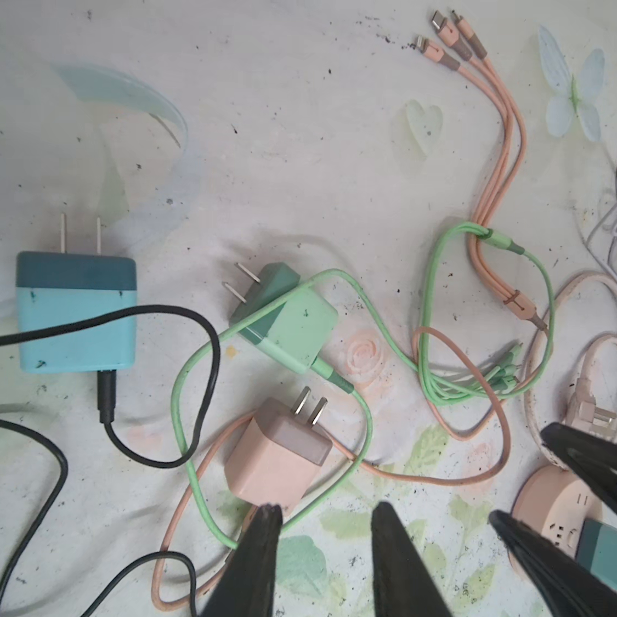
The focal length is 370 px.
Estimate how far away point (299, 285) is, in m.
0.193
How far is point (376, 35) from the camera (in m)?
0.237
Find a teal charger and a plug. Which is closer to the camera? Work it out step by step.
Teal charger: pixel (71, 286), depth ≈ 14.7 cm
Plug: pixel (279, 453), depth ≈ 19.0 cm
Depths: 14.7 < 19.0
Closer: teal charger
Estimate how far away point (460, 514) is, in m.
0.300
